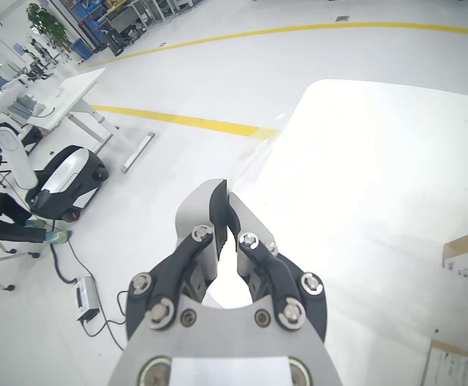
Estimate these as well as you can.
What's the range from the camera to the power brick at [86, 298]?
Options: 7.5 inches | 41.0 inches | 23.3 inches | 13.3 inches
41.0 inches
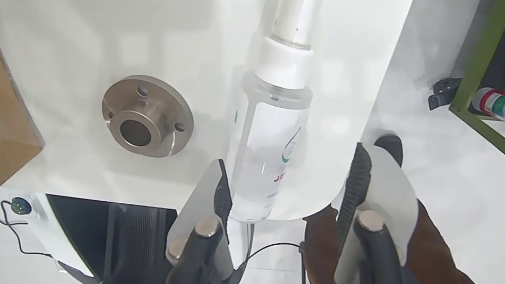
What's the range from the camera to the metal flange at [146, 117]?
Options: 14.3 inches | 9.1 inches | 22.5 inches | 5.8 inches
5.8 inches
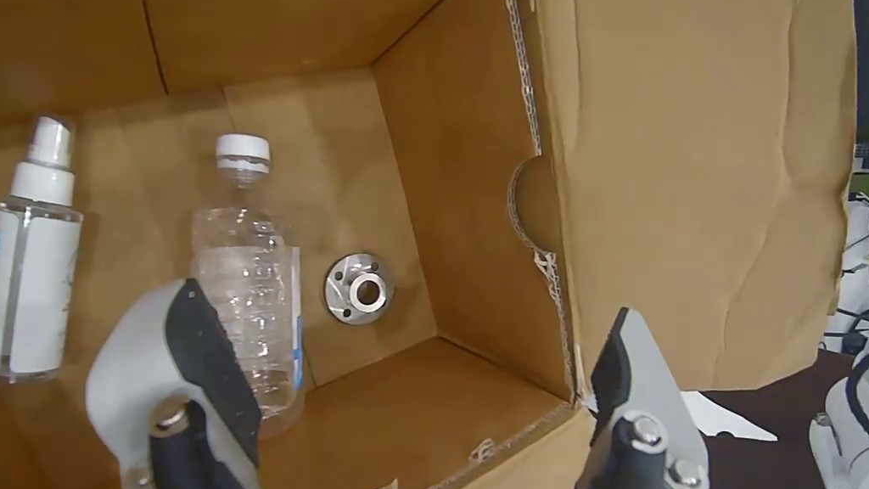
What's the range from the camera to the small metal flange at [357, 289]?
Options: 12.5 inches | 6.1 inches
12.5 inches
